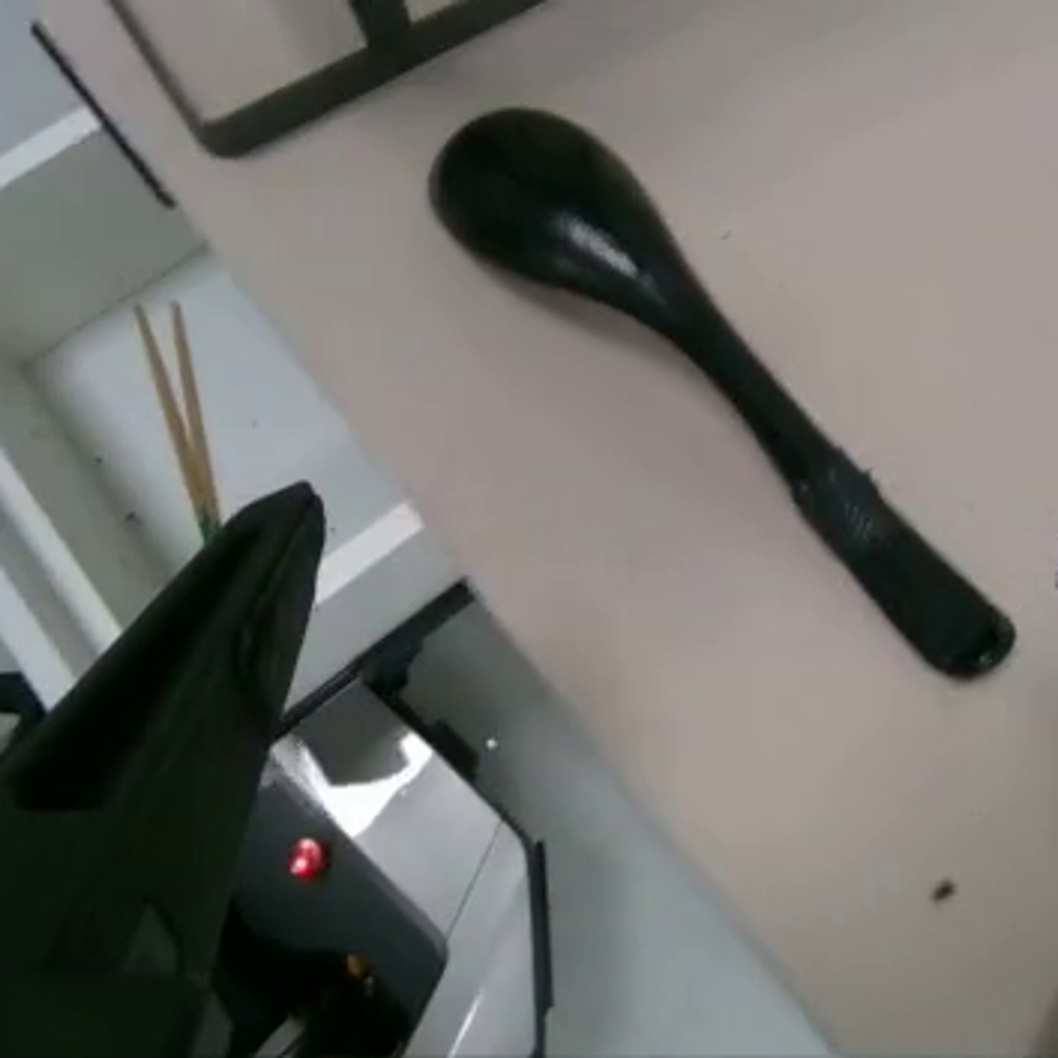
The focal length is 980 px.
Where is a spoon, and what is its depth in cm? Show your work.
Position in the image: (726, 376)
Edge pixels: (460, 129), (1012, 625)
Apparent size = sqrt((1012 - 460)^2 + (625 - 129)^2) = 742 px
True size: about 15.0 cm
Depth = focal length * true size / apparent size = 980 * 15.0 / 742 = 19.8 cm
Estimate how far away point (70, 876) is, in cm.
6.7
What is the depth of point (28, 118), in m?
1.076
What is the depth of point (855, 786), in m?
0.181
